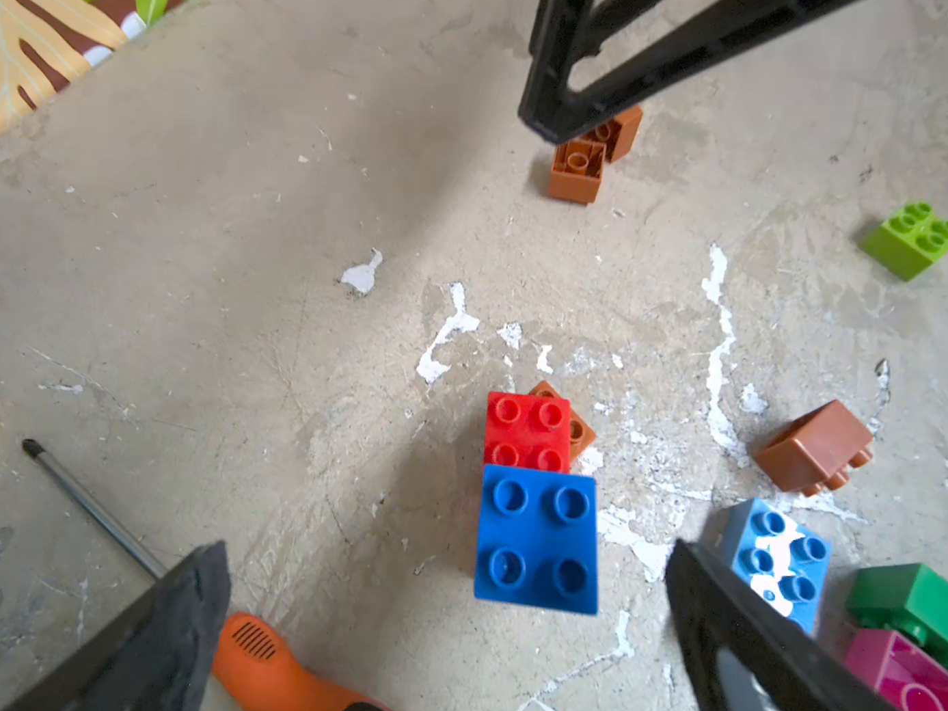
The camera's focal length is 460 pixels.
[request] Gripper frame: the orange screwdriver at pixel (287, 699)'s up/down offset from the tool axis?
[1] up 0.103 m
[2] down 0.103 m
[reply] 2
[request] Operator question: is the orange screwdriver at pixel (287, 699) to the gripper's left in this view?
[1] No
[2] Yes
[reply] 2
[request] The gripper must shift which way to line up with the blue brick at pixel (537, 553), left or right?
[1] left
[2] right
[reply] 2
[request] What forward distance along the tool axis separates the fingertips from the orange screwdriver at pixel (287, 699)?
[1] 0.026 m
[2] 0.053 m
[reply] 1
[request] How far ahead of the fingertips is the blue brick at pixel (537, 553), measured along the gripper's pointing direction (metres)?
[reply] 0.017 m
